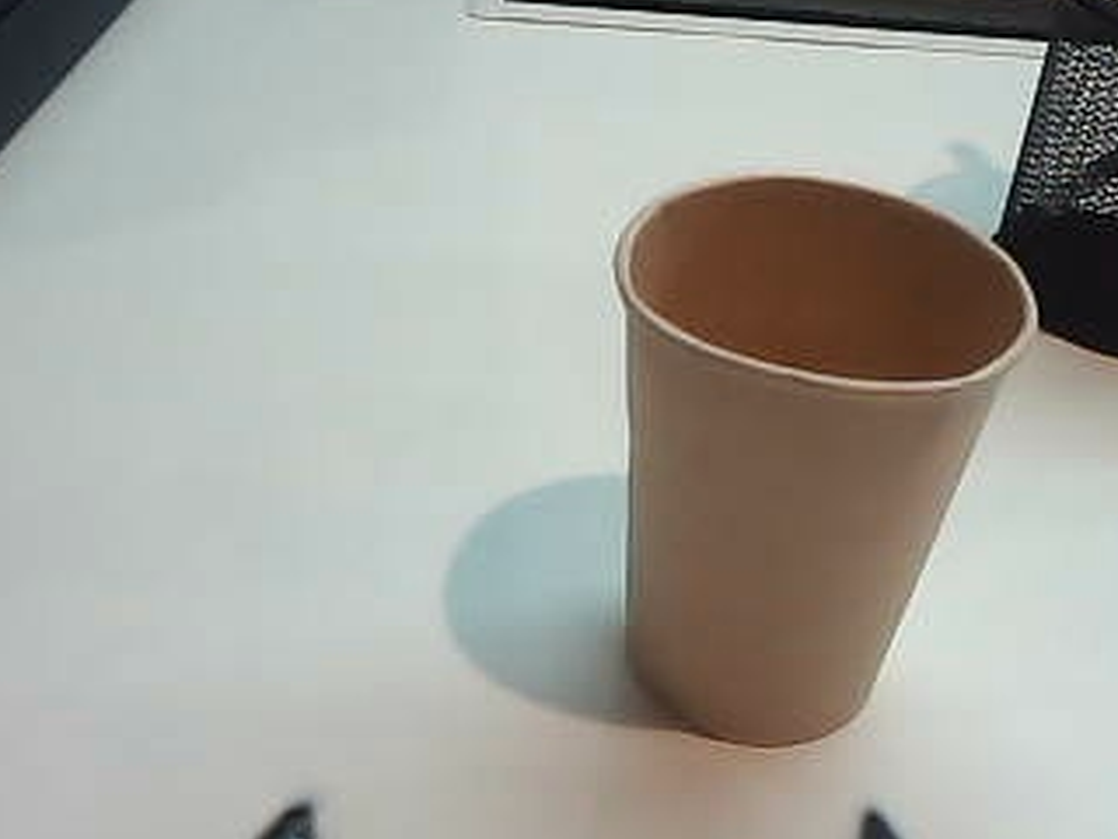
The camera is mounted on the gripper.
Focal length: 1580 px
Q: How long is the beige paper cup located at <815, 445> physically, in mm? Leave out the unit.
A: 110
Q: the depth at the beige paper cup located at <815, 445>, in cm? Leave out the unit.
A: 26.4
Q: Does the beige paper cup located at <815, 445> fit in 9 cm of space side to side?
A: Yes.
